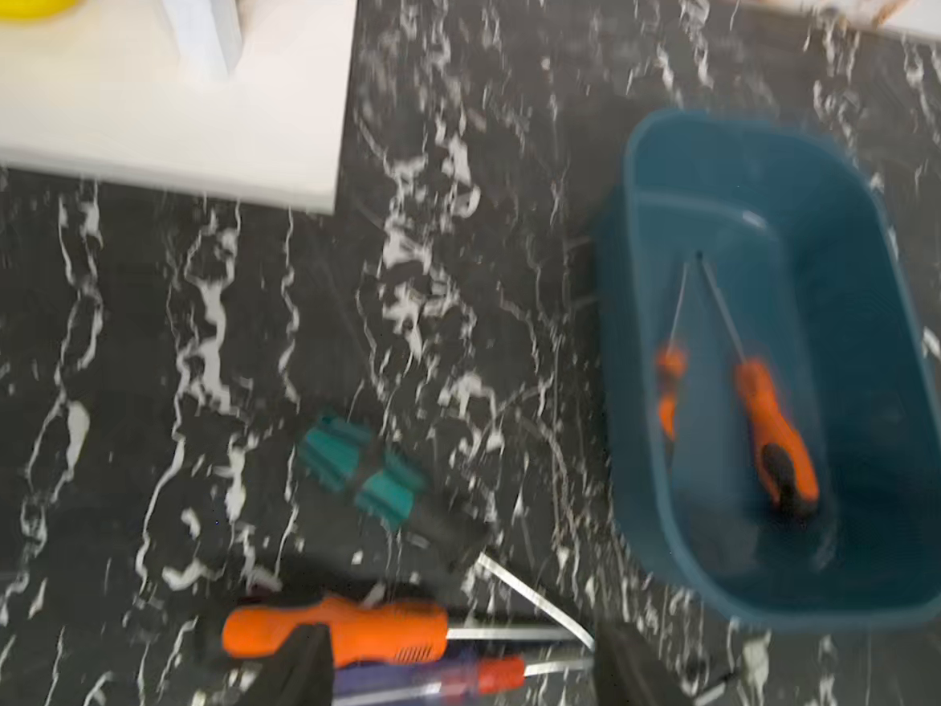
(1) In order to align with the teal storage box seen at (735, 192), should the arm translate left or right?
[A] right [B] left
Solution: [A]
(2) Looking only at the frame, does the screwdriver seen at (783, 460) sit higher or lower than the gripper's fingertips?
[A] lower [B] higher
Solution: [B]
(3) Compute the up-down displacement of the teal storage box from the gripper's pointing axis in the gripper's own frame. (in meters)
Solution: up 0.014 m
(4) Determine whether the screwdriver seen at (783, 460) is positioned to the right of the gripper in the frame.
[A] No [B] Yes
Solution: [B]
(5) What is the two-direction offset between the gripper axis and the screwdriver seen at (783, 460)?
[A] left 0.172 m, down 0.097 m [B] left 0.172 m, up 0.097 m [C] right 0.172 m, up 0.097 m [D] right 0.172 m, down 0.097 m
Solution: [D]
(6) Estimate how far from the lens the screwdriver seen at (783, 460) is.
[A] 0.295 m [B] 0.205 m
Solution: [A]
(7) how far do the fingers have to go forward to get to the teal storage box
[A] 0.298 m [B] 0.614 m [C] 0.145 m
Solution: [A]
